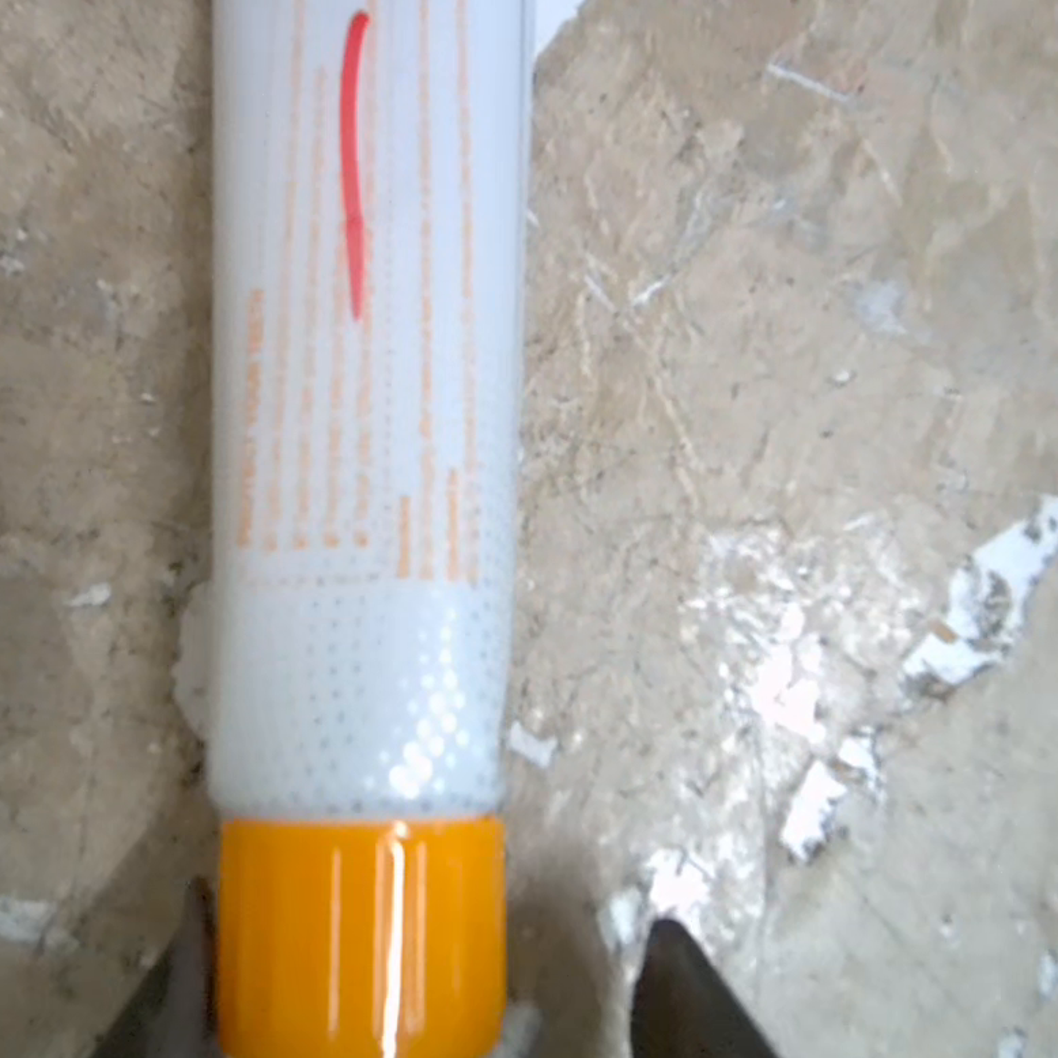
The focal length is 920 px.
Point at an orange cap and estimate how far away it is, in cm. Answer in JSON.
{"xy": [365, 909], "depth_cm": 8.8}
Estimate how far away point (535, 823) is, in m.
0.109
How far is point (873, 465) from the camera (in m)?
0.122
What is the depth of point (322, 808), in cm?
9.0
